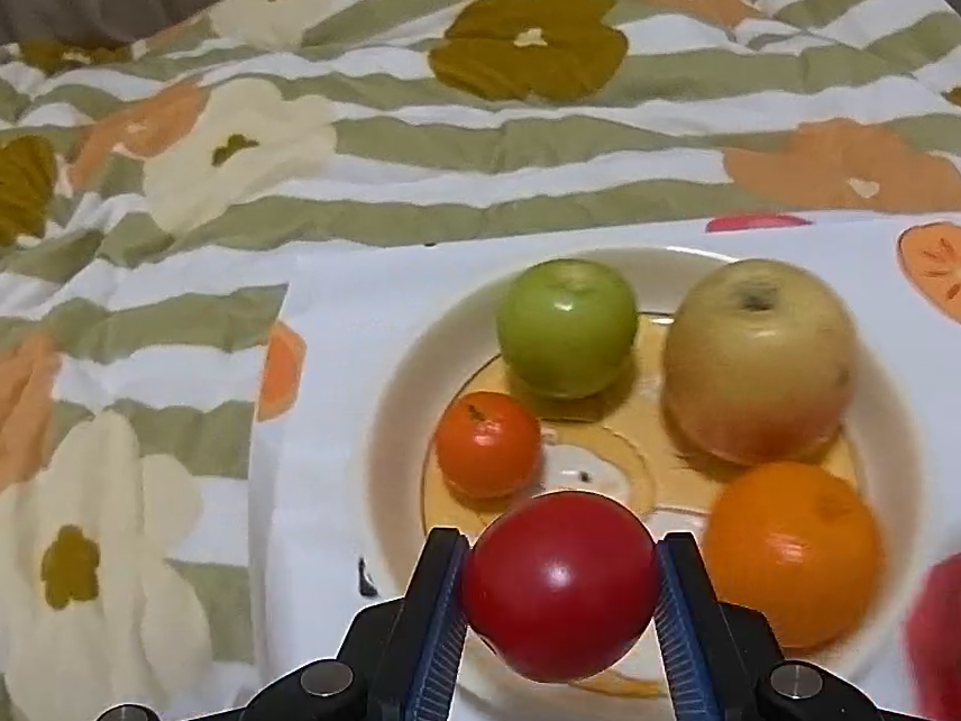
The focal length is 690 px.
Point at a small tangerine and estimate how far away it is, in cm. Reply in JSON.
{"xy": [487, 443], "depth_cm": 22.3}
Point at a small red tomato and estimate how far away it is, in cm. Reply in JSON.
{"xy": [564, 586], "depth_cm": 10.0}
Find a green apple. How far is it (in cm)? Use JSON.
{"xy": [566, 328], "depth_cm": 23.8}
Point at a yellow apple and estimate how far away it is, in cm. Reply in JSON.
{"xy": [760, 375], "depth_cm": 20.9}
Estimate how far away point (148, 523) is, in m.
0.455
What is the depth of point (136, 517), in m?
0.457
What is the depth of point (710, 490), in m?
0.241
